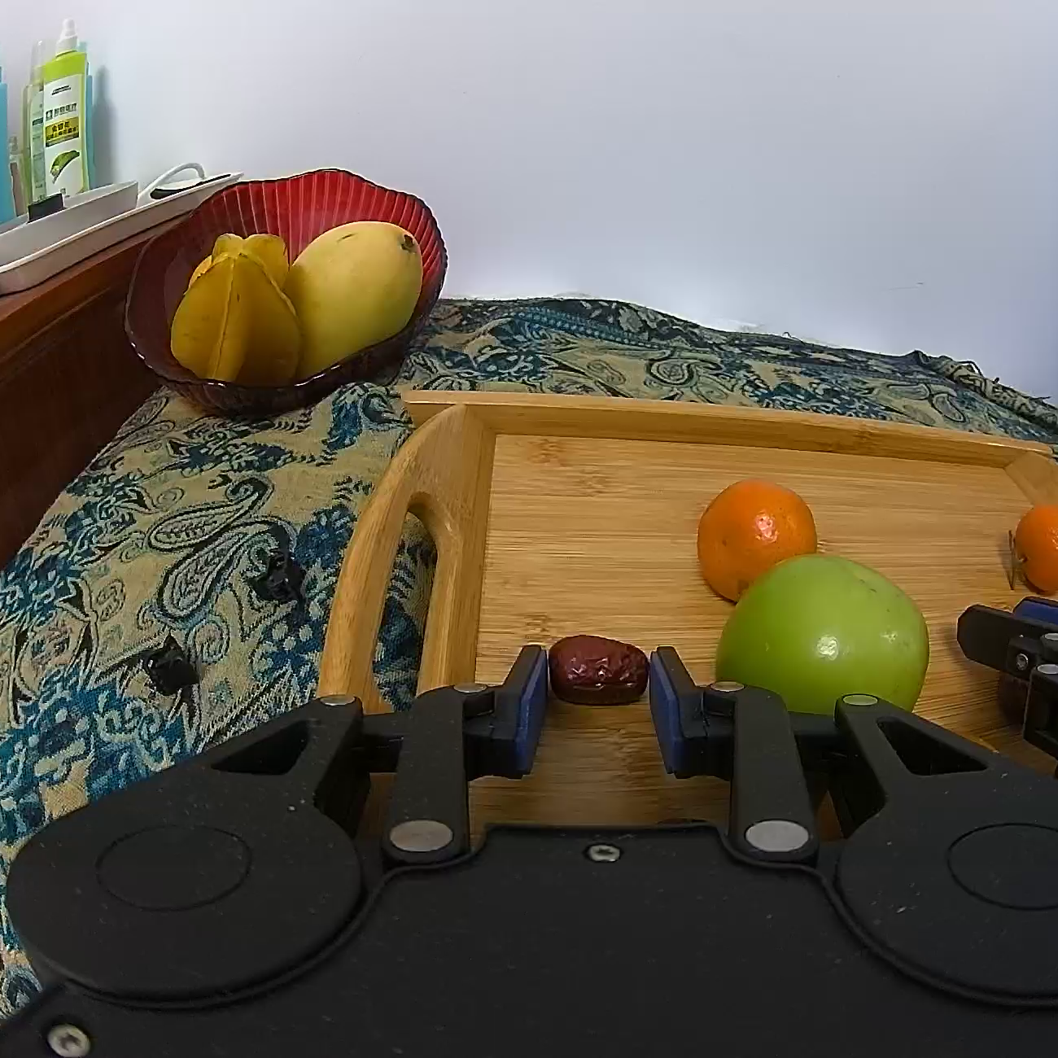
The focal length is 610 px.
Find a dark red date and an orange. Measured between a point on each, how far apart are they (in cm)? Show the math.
Dark red date: at (598, 680), depth ~ 15.3 cm
Orange: at (757, 538), depth ~ 19.0 cm
Difference in the image plane ~ 6.2 cm
Depth difference = 19.0 - 15.3 = 3.7 cm
Total distance = sqrt(difference in the image plane**2 + depth difference**2) = sqrt(6.2**2 + 3.7**2) = 7.2 cm
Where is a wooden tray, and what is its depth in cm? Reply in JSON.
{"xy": [460, 456], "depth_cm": 24.1}
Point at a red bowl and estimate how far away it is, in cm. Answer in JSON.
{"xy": [297, 204], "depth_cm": 38.1}
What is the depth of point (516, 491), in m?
0.249
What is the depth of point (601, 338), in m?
0.422
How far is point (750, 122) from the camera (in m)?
0.459
